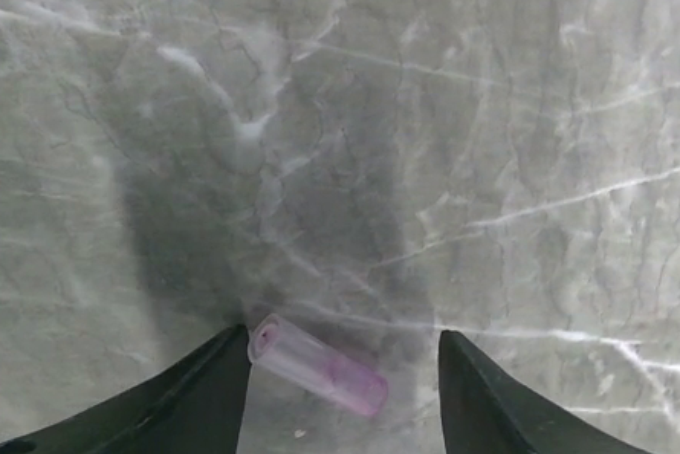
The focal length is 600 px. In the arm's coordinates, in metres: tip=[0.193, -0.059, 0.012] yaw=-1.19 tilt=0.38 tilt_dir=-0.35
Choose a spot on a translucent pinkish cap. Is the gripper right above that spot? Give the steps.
Translucent pinkish cap: pixel (284, 349)
Where the gripper would land: (336, 322)
Offset right in the picture: about -0.014 m
Offset up in the picture: about -0.004 m
Picture right, in the arm's axes = (cos(yaw), sin(yaw)) = (cos(-1.19), sin(-1.19)) = (0.372, -0.928)
Picture up, in the arm's axes = (-sin(yaw), cos(yaw)) = (0.928, 0.372)
Move = offset right * picture right + offset up * picture up = -0.014 * (0.372, -0.928) + (-0.004) * (0.928, 0.372) = (-0.009, 0.012) m
Target = tip + move = (0.193, -0.059) + (-0.009, 0.012) = (0.184, -0.047) m
Length of the move = sqrt((-0.009)^2 + 0.012^2) = 0.015 m
Lined up (within 0.02 m)? 0.015 < 0.02, so yes
